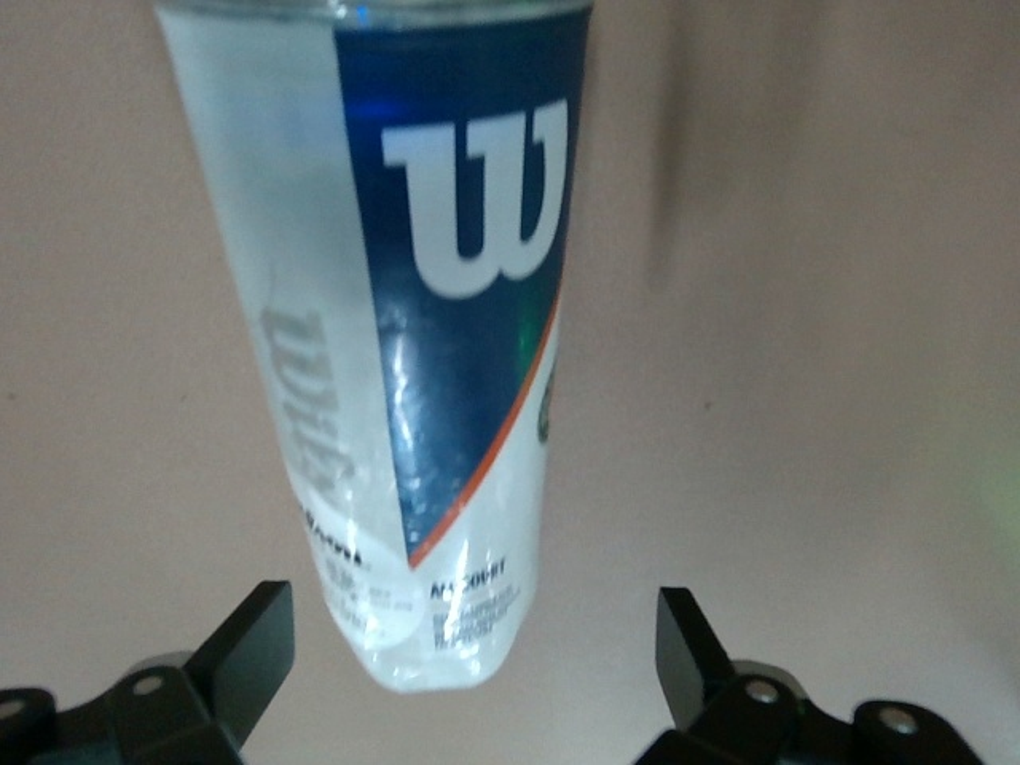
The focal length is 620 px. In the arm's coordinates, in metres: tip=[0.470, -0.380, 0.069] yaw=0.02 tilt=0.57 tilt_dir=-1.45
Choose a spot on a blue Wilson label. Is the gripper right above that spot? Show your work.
Blue Wilson label: at (462, 115)
Spot straight below the gripper: (475, 597)
Error right in the image ≈ 0.006 m (as if seen from straight overhead; perspective puts the point's pixel left of the landing spot)
Error up in the image ≈ 0.126 m
Image right, in the arm's axes = (cos(yaw), sin(yaw)) = (cos(0.02), sin(0.02)) = (1.000, 0.020)
Image up, in the arm's axes = (-sin(yaw), cos(yaw)) = (-0.020, 1.000)
Move = error right × image right + error up × image up = 0.006 × (1.000, 0.020) + 0.126 × (-0.020, 1.000) = (0.003, 0.126) m
New position = tip + move = (0.470, -0.380) + (0.003, 0.126) = (0.473, -0.254) m
Length of the move = √(0.003² + 0.126²) = 0.126 m
Lined up (within 0.02 m)? 0.126 ≥ 0.02, so no
